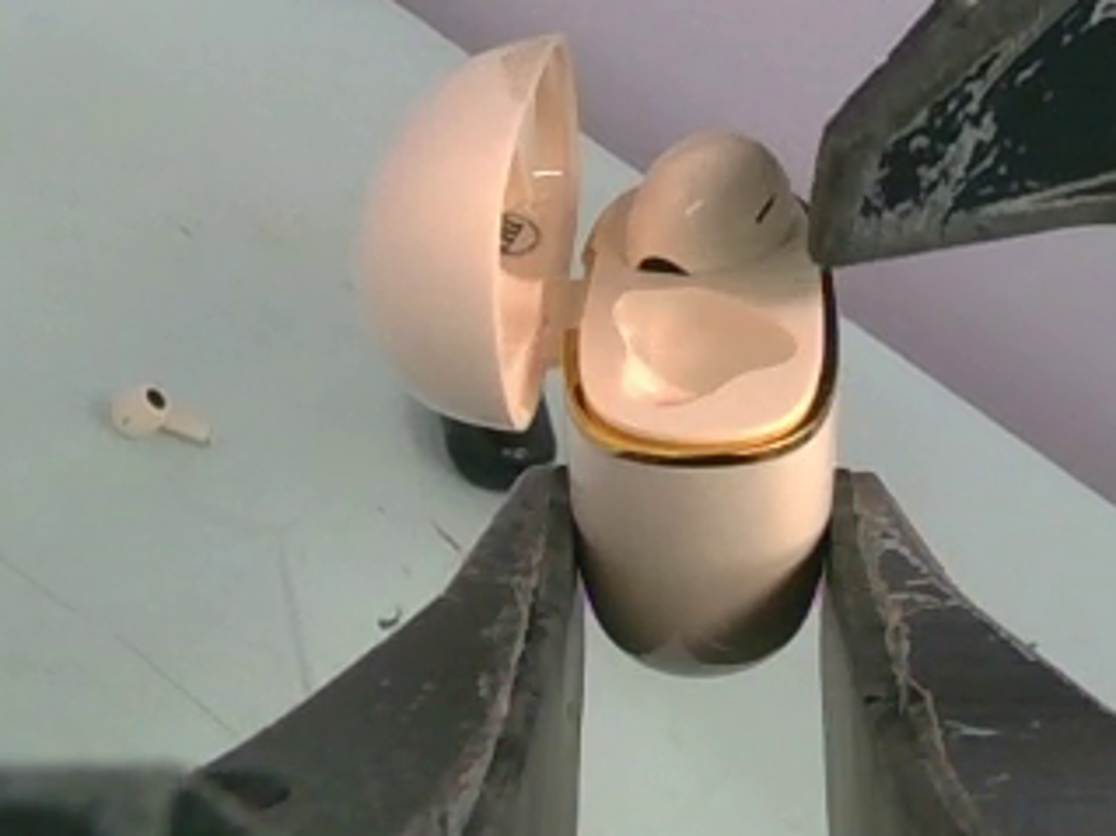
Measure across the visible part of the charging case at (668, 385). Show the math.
Actual size ~ 5.0 cm
Opposite edges: (431, 94), (817, 568)
Apparent size = sqrt((817 - 431)**2 + (568 - 94)**2) = 611 px
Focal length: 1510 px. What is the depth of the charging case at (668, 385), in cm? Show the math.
Distance = focal length * actual size / apparent size = 1510 * 5.0 / 611 = 12.4 cm
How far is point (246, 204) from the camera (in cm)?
62.0
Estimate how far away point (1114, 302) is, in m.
0.746
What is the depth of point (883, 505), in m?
0.134
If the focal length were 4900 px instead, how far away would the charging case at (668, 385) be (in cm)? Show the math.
Distance = focal length * actual size / apparent size = 4900 * 5.0 / 611 = 40.1 cm
